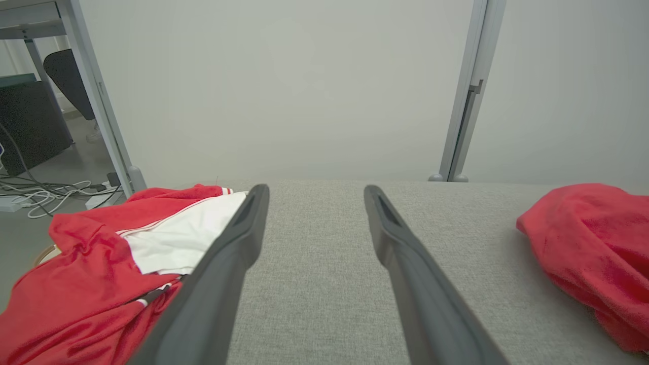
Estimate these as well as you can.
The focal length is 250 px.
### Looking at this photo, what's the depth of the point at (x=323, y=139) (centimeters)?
Roughly 69.8 centimeters.

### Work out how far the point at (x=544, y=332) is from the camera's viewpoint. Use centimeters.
About 18.8 centimeters.

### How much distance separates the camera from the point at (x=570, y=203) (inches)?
Estimated at 8.5 inches.

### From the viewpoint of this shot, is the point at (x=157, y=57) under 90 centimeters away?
Yes

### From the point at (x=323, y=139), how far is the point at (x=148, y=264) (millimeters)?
About 532 millimeters, straight-line.

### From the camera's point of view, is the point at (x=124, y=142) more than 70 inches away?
No

